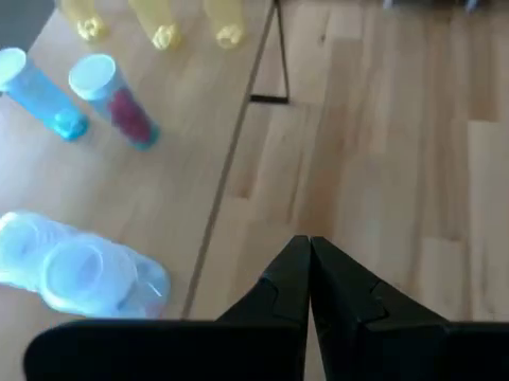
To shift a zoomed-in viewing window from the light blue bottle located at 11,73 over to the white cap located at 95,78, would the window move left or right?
right
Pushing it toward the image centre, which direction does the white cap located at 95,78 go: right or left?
right
